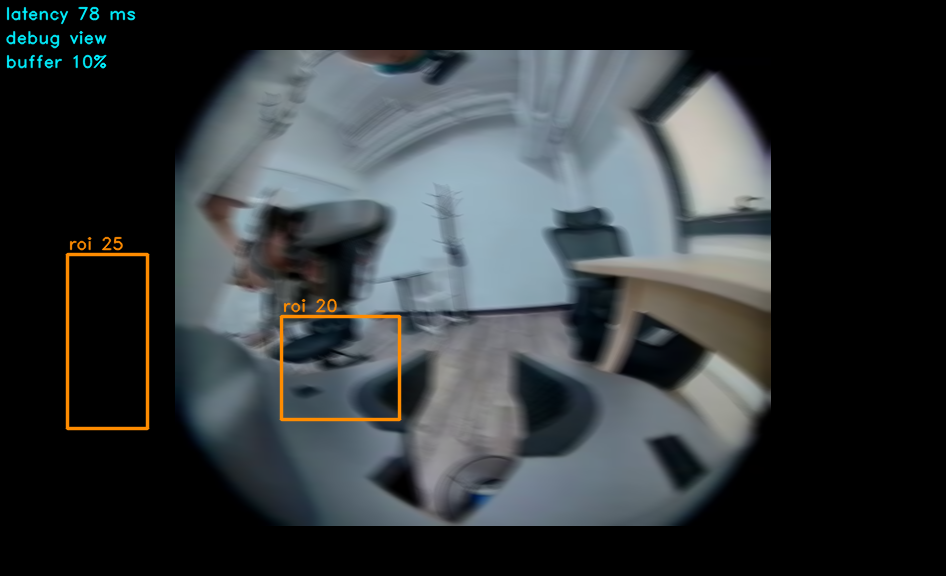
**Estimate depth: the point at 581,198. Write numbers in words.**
ninety-six centimetres

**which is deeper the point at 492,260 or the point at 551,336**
the point at 492,260

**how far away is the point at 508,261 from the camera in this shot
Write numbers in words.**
one hundred seventy-four centimetres

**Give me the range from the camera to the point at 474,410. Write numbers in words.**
sixty-four centimetres

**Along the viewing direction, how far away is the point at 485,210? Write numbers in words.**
one hundred sixty-four centimetres

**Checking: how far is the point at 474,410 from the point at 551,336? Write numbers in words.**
ninety-nine centimetres

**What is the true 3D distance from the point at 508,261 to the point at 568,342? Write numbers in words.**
one hundred fourteen centimetres

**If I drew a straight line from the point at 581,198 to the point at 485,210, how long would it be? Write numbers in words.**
one hundred eight centimetres

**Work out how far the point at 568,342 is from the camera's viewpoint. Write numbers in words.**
one hundred eight centimetres

